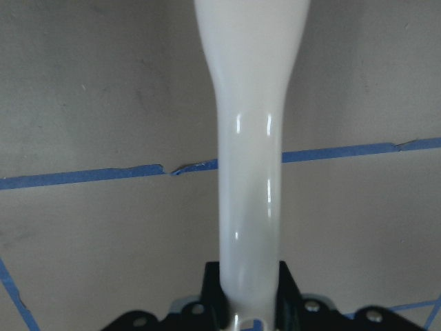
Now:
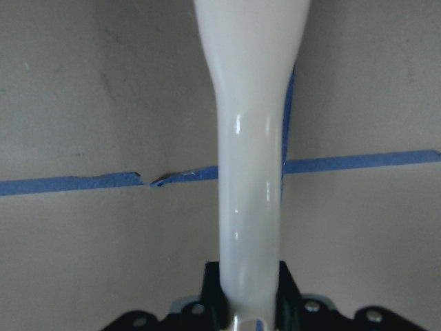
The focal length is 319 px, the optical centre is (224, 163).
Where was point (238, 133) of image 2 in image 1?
[238, 132]
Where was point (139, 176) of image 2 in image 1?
[162, 167]
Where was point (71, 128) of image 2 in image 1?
[112, 132]
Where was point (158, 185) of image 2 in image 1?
[177, 174]
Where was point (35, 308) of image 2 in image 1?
[75, 278]
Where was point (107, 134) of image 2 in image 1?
[139, 136]
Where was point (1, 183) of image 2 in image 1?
[57, 175]
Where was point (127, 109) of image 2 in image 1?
[155, 116]
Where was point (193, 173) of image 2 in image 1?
[203, 164]
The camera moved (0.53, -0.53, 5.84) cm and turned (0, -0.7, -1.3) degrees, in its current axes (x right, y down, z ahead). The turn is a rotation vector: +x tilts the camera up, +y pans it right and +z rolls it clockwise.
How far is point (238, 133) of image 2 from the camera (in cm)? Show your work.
In image 1: (238, 132)
Lens distortion: small
With the camera's turn undone = (238, 132) rotated by (0, 0.7, 1.3) degrees = (243, 132)
Parallax in x = 243 - 238 = 5 px, too small to triangulate
Depth ≈ 10.9 cm
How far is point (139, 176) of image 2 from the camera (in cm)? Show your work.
In image 1: (162, 167)
Lens distortion: small
With the camera's turn undone = (162, 167) rotated by (0, 0.7, 1.3) degrees = (166, 166)
Parallax in x = 166 - 139 = 27 px
Pixels from centre = 166 - 224 = -58 px
Depth = (focal length * move right - pixels from centre * move ahead) / parallax = (319 * 0.53 - (-58) * 5.84) / 27 = (169.07 - (-338.72)) / 27 = 507.79 / 27 = 18.8 cm
